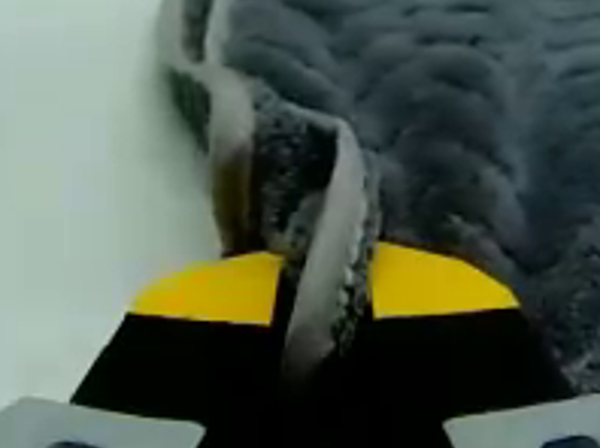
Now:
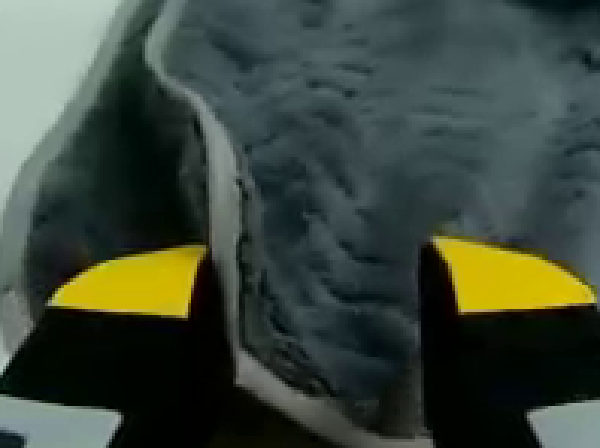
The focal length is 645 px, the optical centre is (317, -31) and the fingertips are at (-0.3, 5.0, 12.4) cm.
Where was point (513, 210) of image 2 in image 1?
out of view
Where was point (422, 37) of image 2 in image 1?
out of view
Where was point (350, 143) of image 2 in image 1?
[486, 101]
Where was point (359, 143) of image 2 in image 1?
[498, 99]
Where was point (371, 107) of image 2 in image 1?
[501, 52]
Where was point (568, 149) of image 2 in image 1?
out of view
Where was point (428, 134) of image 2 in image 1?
[571, 72]
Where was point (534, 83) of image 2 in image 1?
out of view
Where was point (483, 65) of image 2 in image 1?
out of view
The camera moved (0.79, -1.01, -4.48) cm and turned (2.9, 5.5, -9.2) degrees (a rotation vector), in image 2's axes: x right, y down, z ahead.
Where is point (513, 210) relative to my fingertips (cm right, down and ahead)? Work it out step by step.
Same point in image 1: out of view, so can't triangulate
Estimated depth ≈ 18.0 cm
Right of the camera ≈ 6.0 cm
Down from the camera ≈ 7.3 cm
From the fingertips = (right, down, depth) - fingertips = (6.0, 7.3, 18.0) - (-0.3, 5.0, 12.4) = (6.3, 2.3, 5.6) cm
Between the fingers? no
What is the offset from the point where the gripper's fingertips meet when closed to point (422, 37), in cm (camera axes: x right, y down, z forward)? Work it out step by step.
Same point in image 1: out of view, so can't triangulate
Estimated depth ≈ 26.6 cm
Right of the camera = (x - centre x) * depth / focal length = (422 - 317) * 26.6 / 645 = 4.3 cm
Down from the camera = (y - centre y) * depth / focal length = (37 - (-31)) * 26.6 / 645 = 2.8 cm
From the fingertips = (right, down, depth) - fingertips = (4.3, 2.8, 26.6) - (-0.3, 5.0, 12.4) = (4.6, -2.2, 14.2) cm
Between the fingers? no
